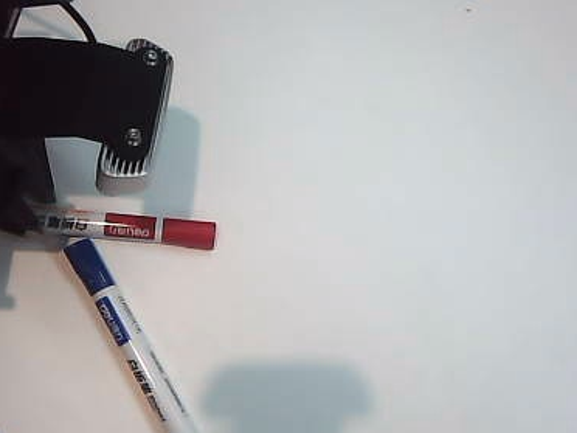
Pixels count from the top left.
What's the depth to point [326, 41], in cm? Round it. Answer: Point [326, 41] sits about 47 cm away.
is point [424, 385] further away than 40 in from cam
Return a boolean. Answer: false
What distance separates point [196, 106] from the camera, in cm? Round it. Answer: 45 cm.
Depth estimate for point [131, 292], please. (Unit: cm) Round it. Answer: The camera is 41 cm from point [131, 292].
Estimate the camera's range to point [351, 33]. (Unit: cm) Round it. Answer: 48 cm from the camera.
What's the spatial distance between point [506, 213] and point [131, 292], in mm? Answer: The distance is about 246 mm.
